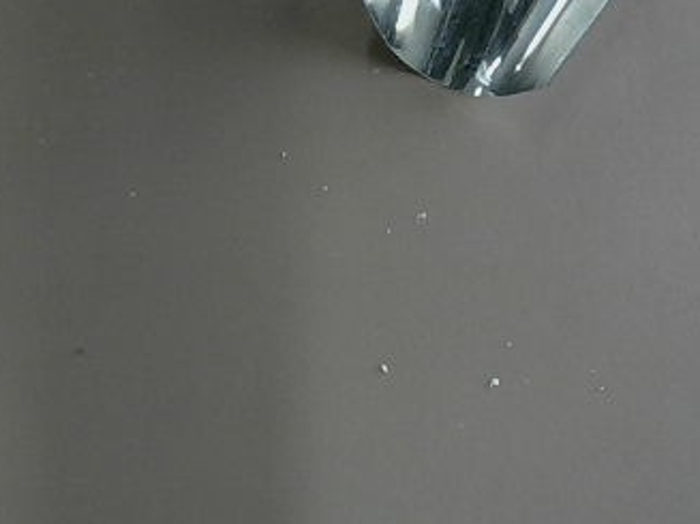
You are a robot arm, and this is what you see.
Euclidean distance point (232, 443) to point (579, 54) (cm) = 18.3
measured depth of point (354, 503) (cm) = 35.8
point (187, 5) depth (cm) = 34.9
point (579, 54) camera range (cm) = 33.7
camera depth of point (232, 443) (cm) = 36.0
point (264, 65) distance from viewpoint (cm) = 34.8
point (138, 178) camera distance (cm) = 35.5
